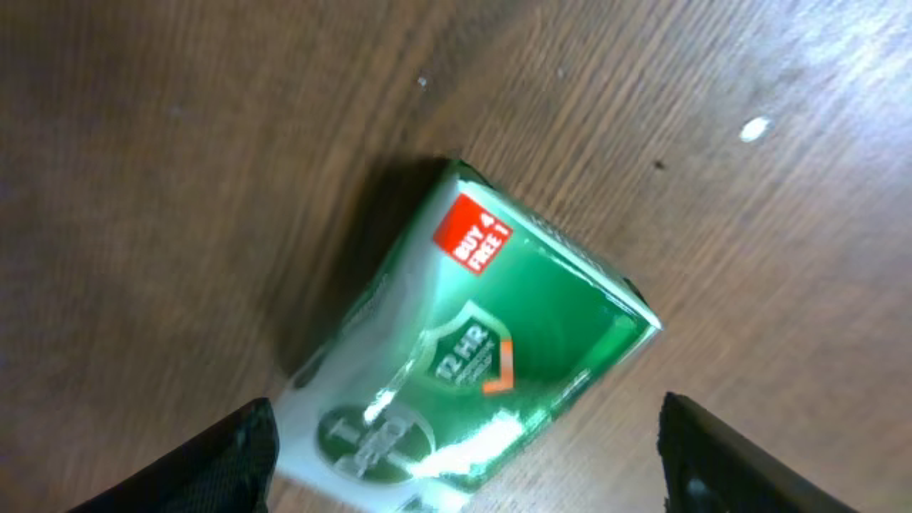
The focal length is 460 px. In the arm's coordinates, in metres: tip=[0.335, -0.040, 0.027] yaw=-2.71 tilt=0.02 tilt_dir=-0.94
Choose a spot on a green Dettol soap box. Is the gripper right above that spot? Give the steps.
Green Dettol soap box: at (492, 321)
Going straight down, the gripper lands at: (451, 403)
Error right in the image ≈ 0.008 m
Error up in the image ≈ 0.020 m
Image right, in the arm's axes = (cos(yaw), sin(yaw)) = (cos(-2.71), sin(-2.71)) = (-0.908, -0.418)
Image up, in the arm's axes = (-sin(yaw), cos(yaw)) = (0.418, -0.908)
Move = error right × image right + error up × image up = 0.008 × (-0.908, -0.418) + 0.020 × (0.418, -0.908) = (0.001, -0.022) m
Goal = tip + move = (0.335, -0.040) + (0.001, -0.022) = (0.336, -0.062) m
Distance to move = √(0.001² + (-0.022)²) = 0.022 m
Lined up (within 0.02 m)? 0.022 ≥ 0.02, so no
